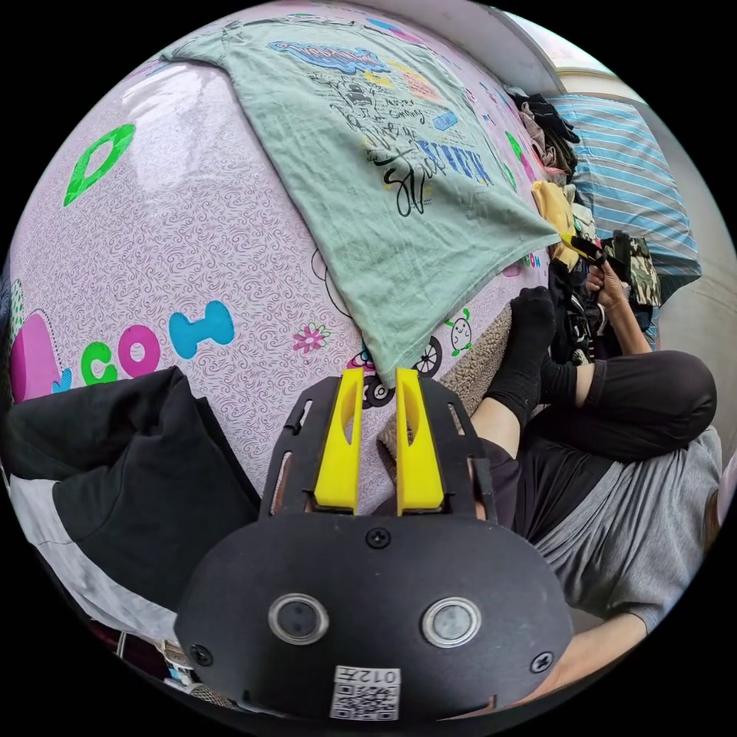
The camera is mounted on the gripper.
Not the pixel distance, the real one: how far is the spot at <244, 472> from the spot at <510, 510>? around 28.1 centimeters
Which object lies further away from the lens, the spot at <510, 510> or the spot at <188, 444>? the spot at <510, 510>
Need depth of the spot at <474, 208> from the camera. around 24.9 centimeters
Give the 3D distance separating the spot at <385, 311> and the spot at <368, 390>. around 8.5 centimeters
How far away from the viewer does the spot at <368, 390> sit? around 23.0 centimeters
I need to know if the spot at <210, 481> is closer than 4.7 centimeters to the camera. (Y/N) N
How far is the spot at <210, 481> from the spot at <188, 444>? around 2.9 centimeters
